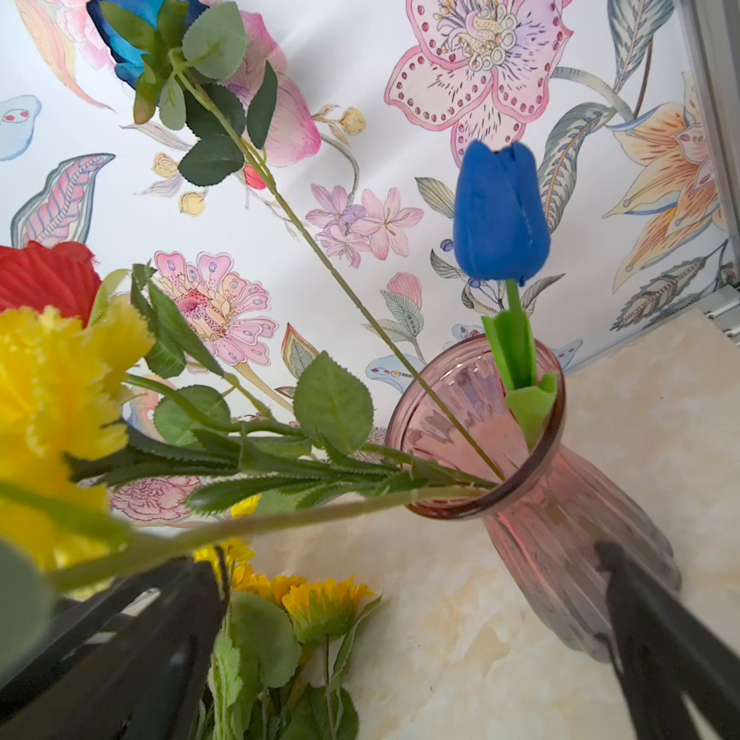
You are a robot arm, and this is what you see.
- Compute the distance from the fingertips to the yellow pompom flower at x=24, y=409. I need it in inches.
- 3.7 in.
- Tell me the distance between the camera and the blue tulip at x=502, y=216. I need it in inches.
- 5.2 in.
- Is the blue tulip at x=502, y=216 on the gripper's right or left side?
- Right.
- In the camera on the hand, the blue tulip at x=502, y=216 is how much up or down from the gripper center line in inches?
- 2.6 in up.
